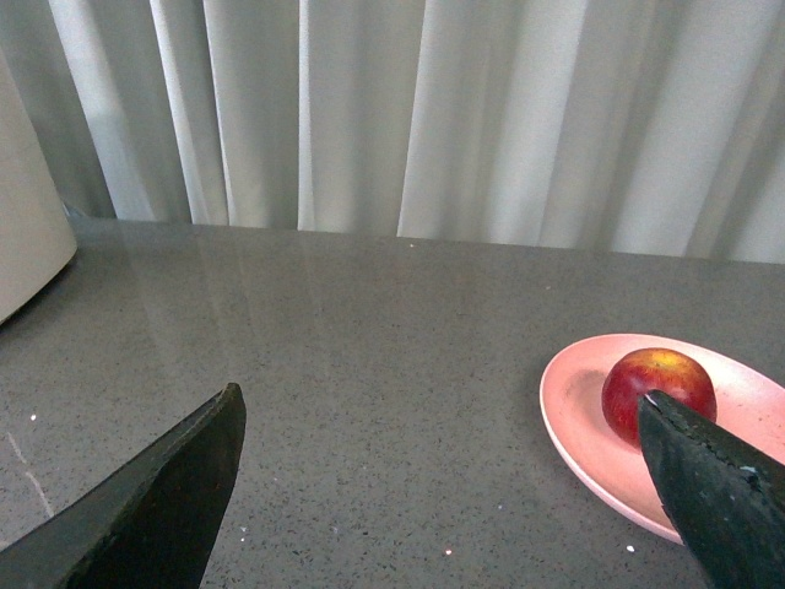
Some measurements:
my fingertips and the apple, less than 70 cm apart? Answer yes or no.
yes
